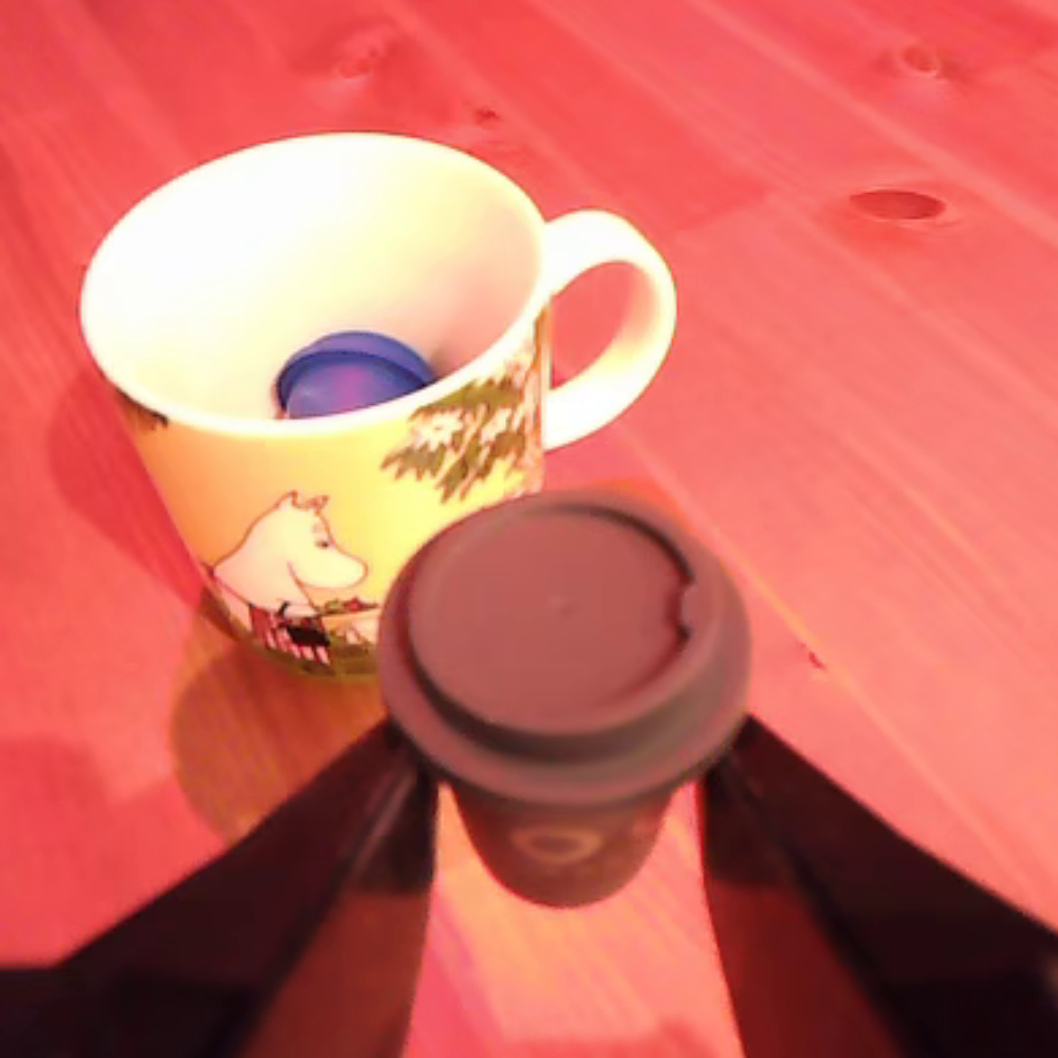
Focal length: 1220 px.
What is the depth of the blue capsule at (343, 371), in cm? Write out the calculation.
Physical span ~ 3.1 cm
Edges: (273, 389), (418, 353)
Span in pixels = sqrt((418 - 273)**2 + (389 - 353)**2) = 149 px
Depth = focal length * physical span / span in pixels = 1220 * 3.1 / 149 = 25.4 cm
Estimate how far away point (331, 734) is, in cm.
23.9
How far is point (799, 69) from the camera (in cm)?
40.5
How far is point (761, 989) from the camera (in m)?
0.099
